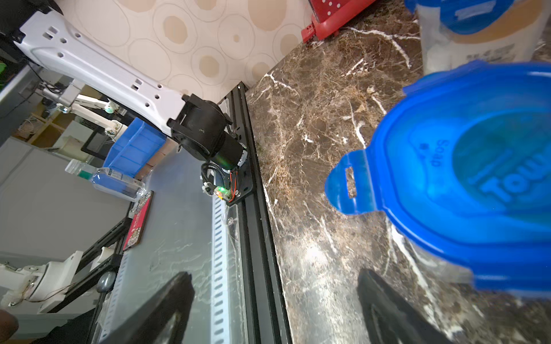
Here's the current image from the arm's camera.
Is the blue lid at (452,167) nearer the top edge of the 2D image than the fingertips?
yes
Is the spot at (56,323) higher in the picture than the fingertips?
no
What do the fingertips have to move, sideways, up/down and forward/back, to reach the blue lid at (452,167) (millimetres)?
right 75 mm / up 53 mm / forward 11 mm
